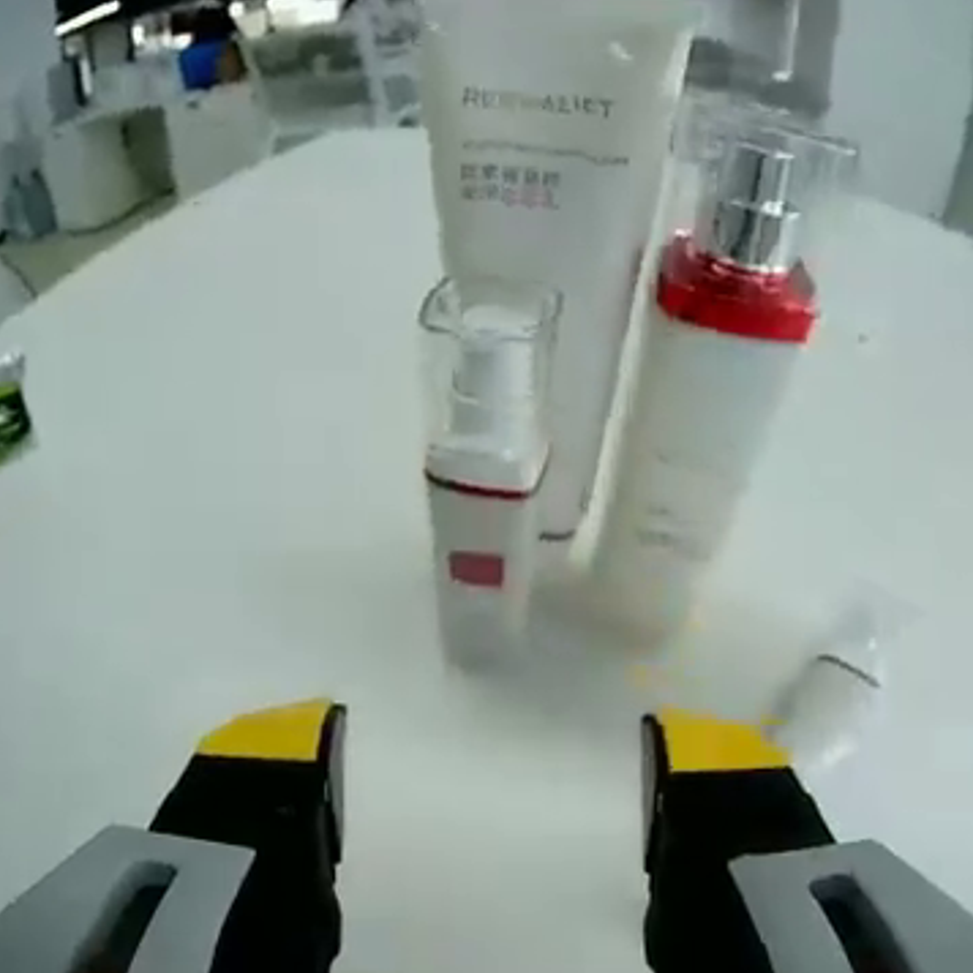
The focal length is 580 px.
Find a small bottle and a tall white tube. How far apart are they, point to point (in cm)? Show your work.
Small bottle: pixel (489, 325), depth ≈ 12.0 cm
Tall white tube: pixel (549, 85), depth ≈ 10.0 cm
Gap across the image ≈ 4.9 cm
Depth gap = 12.0 − 10.0 = 2.0 cm
Distance = √(gap across the image² + depth gap²) = √(4.9² + 2.0²) = 5.3 cm
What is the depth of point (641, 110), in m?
0.099
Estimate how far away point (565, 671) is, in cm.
18.5
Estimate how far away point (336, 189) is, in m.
0.588
